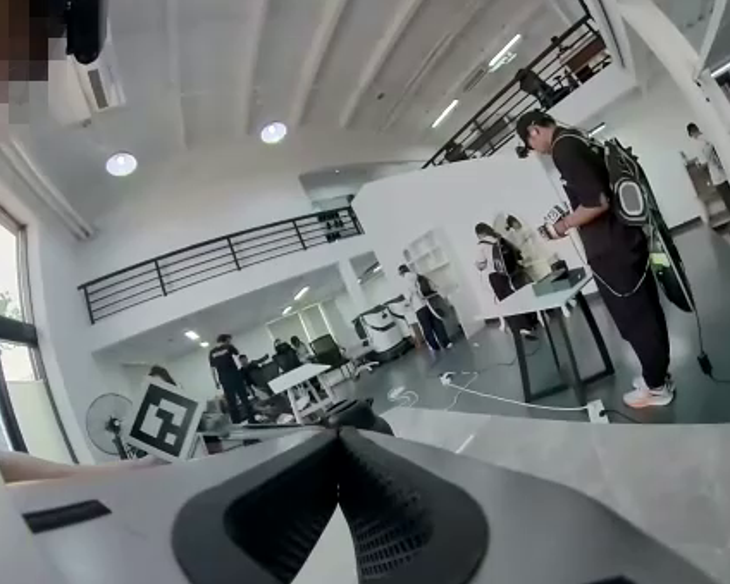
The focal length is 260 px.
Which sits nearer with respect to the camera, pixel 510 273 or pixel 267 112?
pixel 510 273

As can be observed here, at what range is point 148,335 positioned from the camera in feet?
12.215

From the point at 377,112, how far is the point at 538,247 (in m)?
5.768

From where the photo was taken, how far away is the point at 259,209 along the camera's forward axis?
16.718 ft

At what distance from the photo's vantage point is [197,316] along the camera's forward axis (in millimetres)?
4200

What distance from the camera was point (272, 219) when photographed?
5.207 meters

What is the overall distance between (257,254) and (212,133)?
2966mm

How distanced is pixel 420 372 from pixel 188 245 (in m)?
4.666

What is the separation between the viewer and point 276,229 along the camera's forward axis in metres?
5.188

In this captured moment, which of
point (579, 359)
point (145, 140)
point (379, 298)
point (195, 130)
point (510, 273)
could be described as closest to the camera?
point (579, 359)

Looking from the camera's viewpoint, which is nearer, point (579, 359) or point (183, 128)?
point (579, 359)

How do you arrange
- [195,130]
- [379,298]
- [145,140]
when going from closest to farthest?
[145,140] < [195,130] < [379,298]

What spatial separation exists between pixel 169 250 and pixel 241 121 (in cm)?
320.6

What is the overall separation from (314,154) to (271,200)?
1.833 m

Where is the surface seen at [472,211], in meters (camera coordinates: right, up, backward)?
(1.637, 1.223, -3.736)

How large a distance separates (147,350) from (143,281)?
5.254 ft

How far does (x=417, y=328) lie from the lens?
4733 mm

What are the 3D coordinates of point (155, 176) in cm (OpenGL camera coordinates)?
(-431.0, 247.0, -418.1)

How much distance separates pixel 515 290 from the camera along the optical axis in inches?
108.56

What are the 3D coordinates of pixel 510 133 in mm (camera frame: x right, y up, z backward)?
(2771, 2965, -4172)

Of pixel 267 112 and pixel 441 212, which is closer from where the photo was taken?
pixel 441 212

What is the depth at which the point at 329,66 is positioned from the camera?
456.9 centimetres

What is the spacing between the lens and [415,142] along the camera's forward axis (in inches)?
305.67
